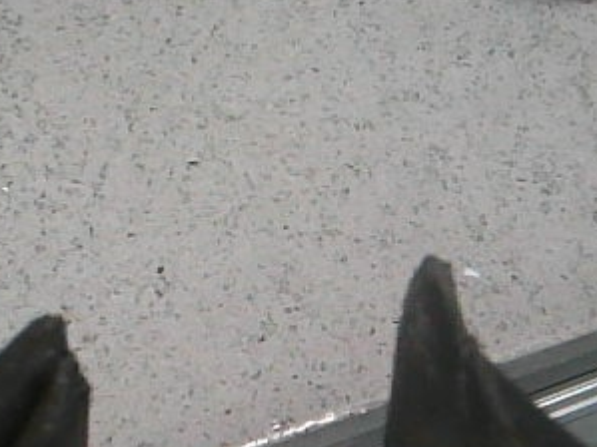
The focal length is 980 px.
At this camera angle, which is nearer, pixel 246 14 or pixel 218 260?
pixel 218 260

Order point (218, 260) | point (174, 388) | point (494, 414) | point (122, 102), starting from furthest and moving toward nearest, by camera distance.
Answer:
1. point (122, 102)
2. point (218, 260)
3. point (174, 388)
4. point (494, 414)

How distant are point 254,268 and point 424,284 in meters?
0.201

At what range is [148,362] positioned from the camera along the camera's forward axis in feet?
1.002

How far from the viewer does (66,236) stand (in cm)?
32.0

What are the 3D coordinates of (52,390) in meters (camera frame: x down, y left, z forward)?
(0.017, 0.026, 0.103)

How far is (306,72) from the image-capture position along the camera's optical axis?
36.1 cm

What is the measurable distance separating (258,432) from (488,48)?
17.4 centimetres

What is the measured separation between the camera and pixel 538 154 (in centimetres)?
36.0

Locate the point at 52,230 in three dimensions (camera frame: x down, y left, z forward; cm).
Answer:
(0.2, 8.1, 31.9)

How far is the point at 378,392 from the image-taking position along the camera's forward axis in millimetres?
310

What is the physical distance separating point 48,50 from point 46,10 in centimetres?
1.8

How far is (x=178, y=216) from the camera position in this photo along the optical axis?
329mm

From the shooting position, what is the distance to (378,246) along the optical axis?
33.4cm

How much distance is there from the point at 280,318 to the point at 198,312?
0.087 ft

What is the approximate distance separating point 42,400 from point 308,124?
25.8 centimetres

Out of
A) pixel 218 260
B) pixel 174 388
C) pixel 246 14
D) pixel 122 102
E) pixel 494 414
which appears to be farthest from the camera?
pixel 246 14

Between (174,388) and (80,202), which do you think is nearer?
(174,388)

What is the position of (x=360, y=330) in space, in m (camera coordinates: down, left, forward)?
(0.034, -0.020, 0.320)

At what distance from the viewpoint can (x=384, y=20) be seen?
1.236 feet

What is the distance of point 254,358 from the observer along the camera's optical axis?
31.1cm

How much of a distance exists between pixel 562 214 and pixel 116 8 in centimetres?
17.9

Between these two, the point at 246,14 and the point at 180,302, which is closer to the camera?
the point at 180,302
